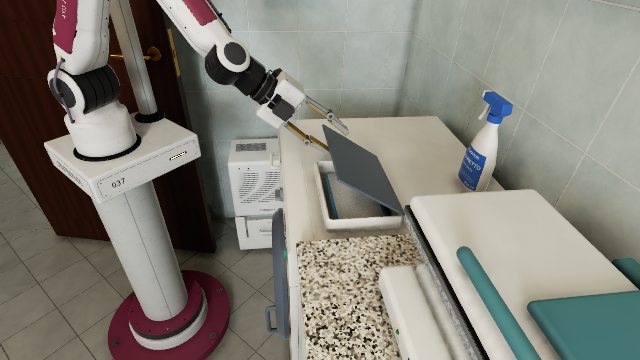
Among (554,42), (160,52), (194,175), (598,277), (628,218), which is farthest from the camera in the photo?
(194,175)

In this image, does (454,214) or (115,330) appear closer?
(454,214)

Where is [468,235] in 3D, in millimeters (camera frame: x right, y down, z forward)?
(228, 85, 525)

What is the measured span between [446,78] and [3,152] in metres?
3.06

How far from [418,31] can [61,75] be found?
1.28 meters

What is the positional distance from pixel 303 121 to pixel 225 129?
651mm

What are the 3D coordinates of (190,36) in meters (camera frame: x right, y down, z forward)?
(-0.236, -0.261, 0.622)

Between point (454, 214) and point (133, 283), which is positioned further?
point (133, 283)

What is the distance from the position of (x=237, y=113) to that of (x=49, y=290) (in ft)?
3.92

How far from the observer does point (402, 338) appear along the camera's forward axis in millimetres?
483

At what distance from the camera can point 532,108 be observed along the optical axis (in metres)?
0.83

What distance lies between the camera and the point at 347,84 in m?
1.63

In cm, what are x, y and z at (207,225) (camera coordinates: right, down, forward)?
(-54.8, 22.2, 166.3)

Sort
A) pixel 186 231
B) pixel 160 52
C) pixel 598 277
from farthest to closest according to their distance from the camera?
pixel 186 231, pixel 160 52, pixel 598 277

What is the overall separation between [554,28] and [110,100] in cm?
107.3

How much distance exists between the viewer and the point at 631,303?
41.4 centimetres

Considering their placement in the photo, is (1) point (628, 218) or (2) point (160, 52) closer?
(1) point (628, 218)

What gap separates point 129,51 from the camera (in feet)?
3.13

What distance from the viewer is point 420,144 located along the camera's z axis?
1079 mm

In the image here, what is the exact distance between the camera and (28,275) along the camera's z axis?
1.64m

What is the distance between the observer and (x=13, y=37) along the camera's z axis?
1218 mm

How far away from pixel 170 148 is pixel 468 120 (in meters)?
0.92

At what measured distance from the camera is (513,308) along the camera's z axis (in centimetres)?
42.3
